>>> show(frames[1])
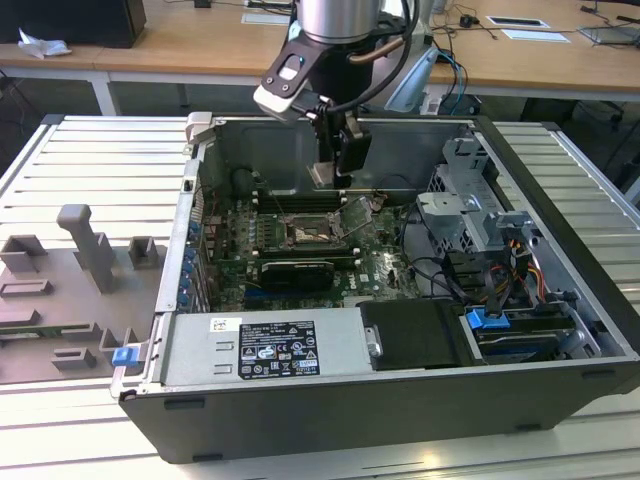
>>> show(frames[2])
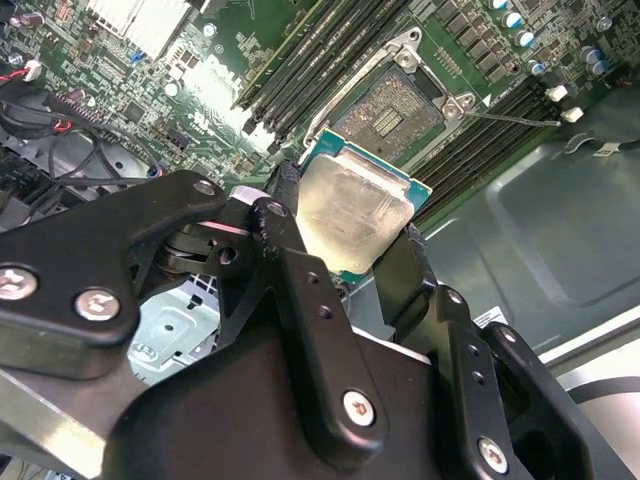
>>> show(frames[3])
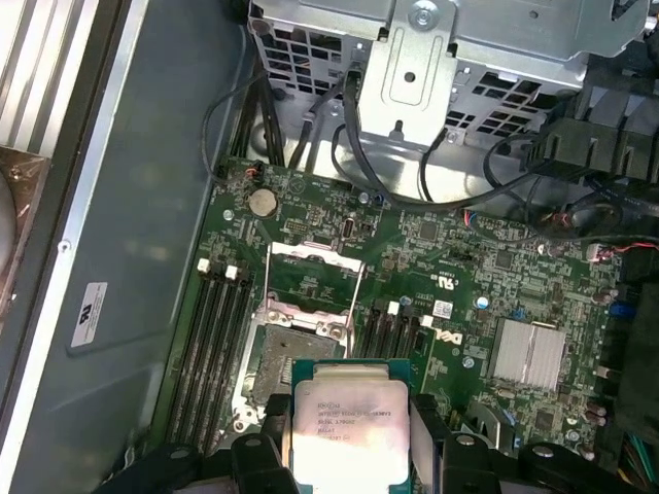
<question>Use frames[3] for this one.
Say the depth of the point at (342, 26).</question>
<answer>Approx. 9.0 in.</answer>
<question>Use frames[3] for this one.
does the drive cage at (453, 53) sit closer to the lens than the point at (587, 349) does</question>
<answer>Yes.</answer>
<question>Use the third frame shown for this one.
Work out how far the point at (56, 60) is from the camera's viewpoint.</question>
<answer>Approx. 13.4 in.</answer>
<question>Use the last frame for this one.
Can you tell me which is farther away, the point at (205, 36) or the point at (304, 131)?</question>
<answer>The point at (304, 131).</answer>
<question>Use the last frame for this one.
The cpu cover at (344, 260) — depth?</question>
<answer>Approx. 11.7 in.</answer>
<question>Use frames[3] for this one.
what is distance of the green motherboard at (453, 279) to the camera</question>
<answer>Approx. 11.7 in.</answer>
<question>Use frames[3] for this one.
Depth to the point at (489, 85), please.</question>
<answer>Approx. 9.6 in.</answer>
